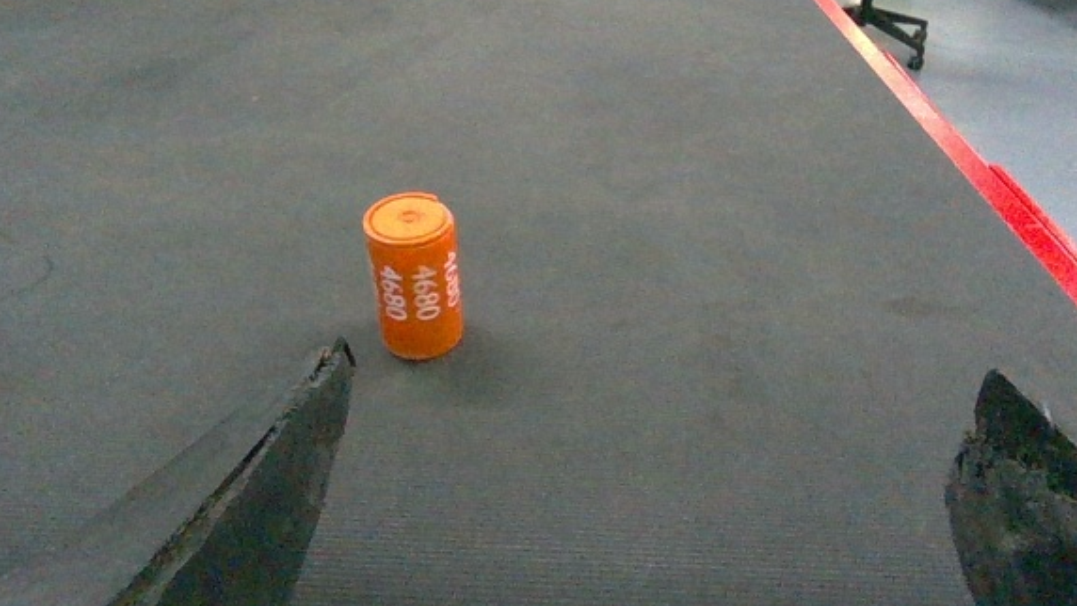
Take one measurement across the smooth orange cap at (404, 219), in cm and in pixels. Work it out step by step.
Physical size ≈ 4.4 cm
Edges: (364, 219), (450, 219)
Apparent size = 450 − 364 = 86 px
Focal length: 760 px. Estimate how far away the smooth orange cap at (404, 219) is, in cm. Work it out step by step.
Depth = focal length × physical size ÷ apparent size = 760 × 4.4 ÷ 86 = 38.9 cm
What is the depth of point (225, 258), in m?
0.487
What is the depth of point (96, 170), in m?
0.584
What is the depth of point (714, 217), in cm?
54.5
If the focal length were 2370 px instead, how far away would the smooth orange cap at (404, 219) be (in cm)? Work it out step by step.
Depth = focal length × physical size ÷ apparent size = 2370 × 4.4 ÷ 86 = 121.3 cm
